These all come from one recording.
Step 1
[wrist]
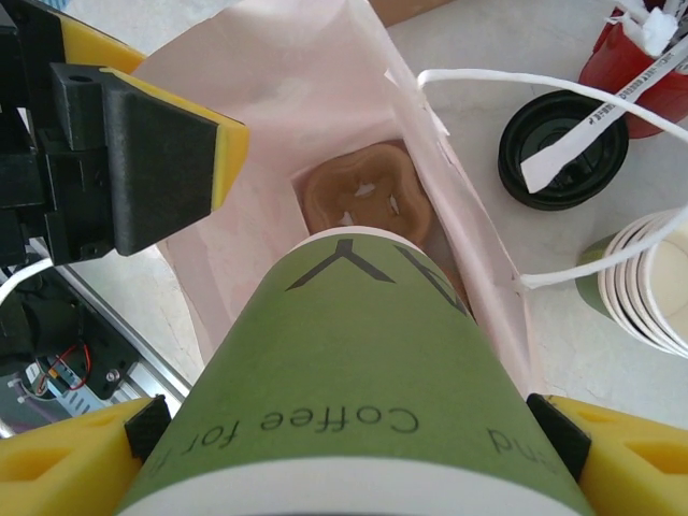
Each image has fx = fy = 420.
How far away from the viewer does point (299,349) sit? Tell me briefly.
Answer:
It's roughly 0.074 m from the lens.
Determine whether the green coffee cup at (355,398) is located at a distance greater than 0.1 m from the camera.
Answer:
no
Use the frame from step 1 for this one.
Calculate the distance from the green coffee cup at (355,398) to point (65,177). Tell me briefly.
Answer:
It comes to 0.122 m.
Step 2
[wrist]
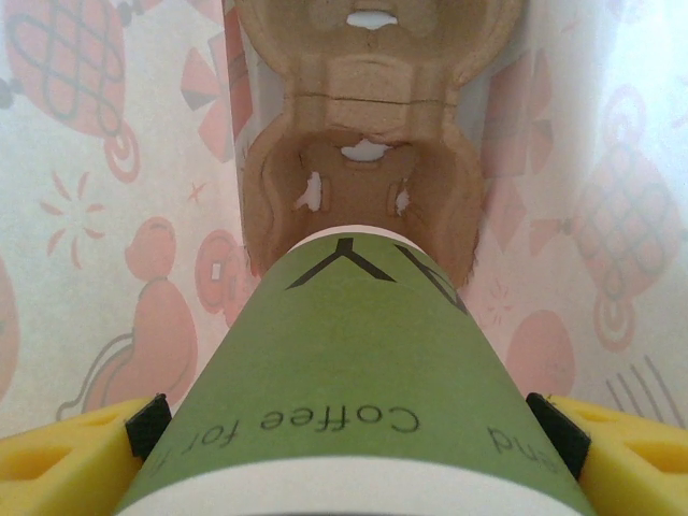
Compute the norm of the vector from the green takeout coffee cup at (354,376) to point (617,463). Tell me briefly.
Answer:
My estimate is 0.041 m.
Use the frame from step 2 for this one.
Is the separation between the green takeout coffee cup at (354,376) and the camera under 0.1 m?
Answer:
yes
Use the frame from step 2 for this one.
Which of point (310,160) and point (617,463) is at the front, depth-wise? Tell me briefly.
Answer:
Point (617,463), I think.
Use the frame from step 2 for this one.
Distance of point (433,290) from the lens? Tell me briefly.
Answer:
Approximately 0.095 m.
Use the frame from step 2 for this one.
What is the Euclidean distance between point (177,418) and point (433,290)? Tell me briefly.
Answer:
I'd say 0.058 m.
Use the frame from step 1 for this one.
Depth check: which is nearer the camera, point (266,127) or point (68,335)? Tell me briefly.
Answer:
It's point (266,127).
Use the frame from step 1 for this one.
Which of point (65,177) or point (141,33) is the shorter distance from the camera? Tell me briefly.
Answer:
The nearer one is point (65,177).
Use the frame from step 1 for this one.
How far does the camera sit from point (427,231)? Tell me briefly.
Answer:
Somewhere near 0.365 m.
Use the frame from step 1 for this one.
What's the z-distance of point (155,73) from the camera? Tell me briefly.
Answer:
0.184 m from the camera.
